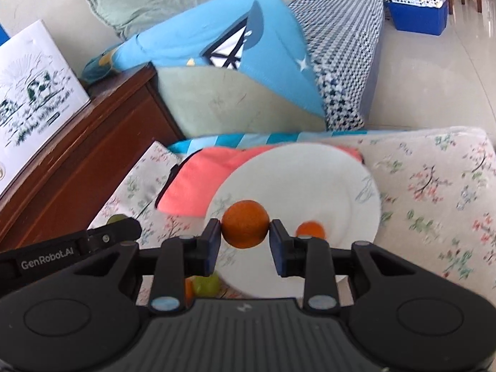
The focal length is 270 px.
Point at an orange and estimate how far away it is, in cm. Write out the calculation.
Position in the image: (246, 219)
Endpoints: (245, 200), (245, 248)
Span in pixels = 248 − 200 = 48 px
Physical span ≈ 2.6 cm
Distance from the camera = focal length × physical span / span in pixels = 270 × 2.6 / 48 = 14.6 cm
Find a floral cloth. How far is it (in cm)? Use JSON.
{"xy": [444, 218], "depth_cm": 21.8}
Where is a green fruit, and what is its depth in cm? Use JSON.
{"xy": [206, 287], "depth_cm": 24.9}
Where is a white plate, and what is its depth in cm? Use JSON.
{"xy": [301, 182], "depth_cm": 32.5}
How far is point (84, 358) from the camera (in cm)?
3.3
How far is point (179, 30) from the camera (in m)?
0.398
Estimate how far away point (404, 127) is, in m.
0.775
